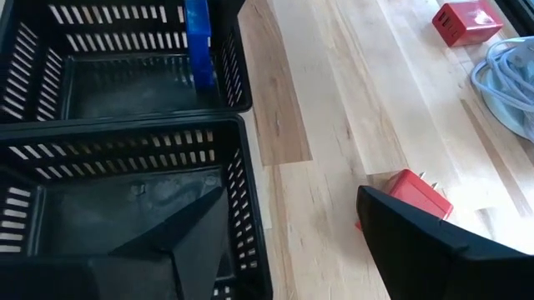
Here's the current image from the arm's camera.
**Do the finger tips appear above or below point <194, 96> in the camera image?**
Below.

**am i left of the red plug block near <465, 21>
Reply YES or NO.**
YES.

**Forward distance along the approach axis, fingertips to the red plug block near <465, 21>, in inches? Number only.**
9.1

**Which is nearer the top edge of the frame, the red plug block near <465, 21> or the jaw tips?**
The red plug block near <465, 21>.

